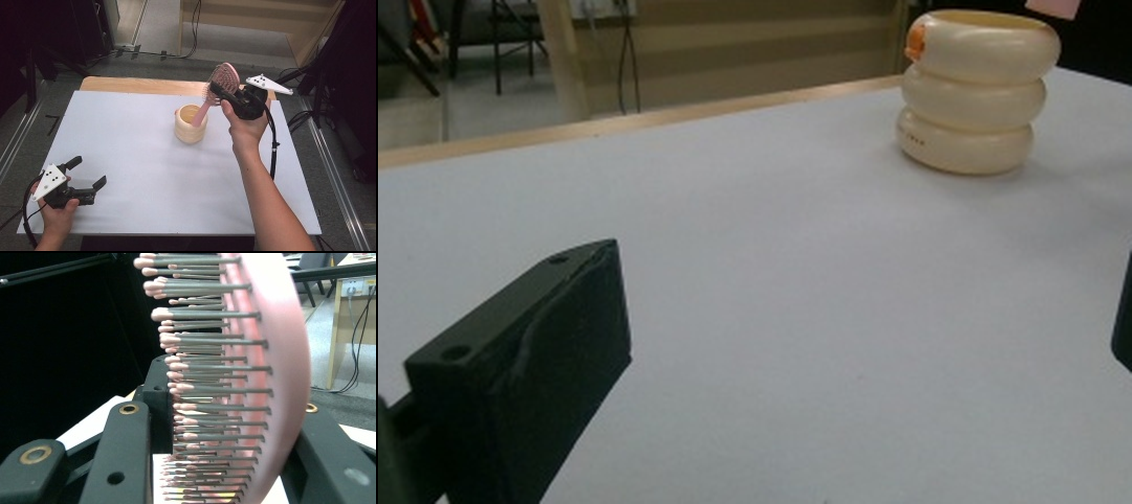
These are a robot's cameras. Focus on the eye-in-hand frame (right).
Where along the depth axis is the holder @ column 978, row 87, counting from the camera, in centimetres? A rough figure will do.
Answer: Close to 32 centimetres.
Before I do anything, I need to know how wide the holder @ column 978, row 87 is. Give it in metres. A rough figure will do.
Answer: Probably around 0.10 metres.
